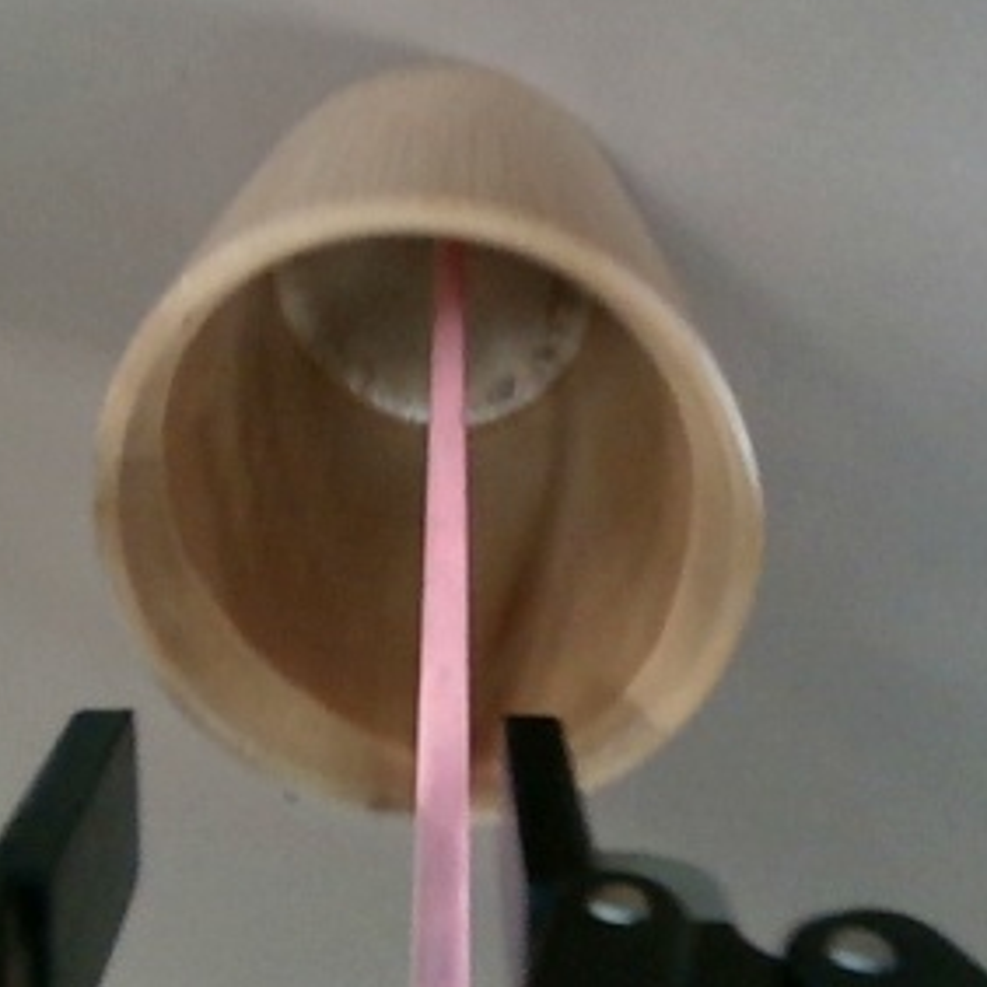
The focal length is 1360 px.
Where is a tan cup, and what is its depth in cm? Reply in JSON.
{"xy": [260, 435], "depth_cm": 22.8}
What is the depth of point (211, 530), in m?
0.19
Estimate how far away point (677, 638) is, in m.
0.17
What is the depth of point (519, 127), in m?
0.22
